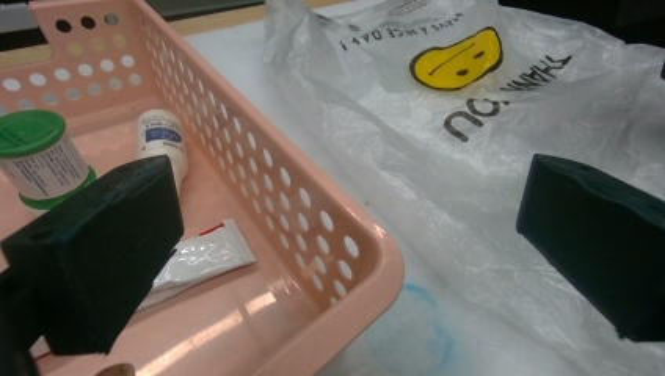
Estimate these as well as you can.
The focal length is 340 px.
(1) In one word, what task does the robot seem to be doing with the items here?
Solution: Packing
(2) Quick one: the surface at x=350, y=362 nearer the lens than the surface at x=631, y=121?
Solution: Yes
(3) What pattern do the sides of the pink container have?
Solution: Rows of oval holes
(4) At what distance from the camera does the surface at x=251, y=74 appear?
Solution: Roughly 34.4 centimetres
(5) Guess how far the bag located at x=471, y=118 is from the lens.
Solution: Roughly 30.5 centimetres
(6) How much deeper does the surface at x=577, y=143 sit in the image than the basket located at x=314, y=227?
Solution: Roughly 15.1 centimetres
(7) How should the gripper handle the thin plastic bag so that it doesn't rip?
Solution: Pinch it gently and lift slowly
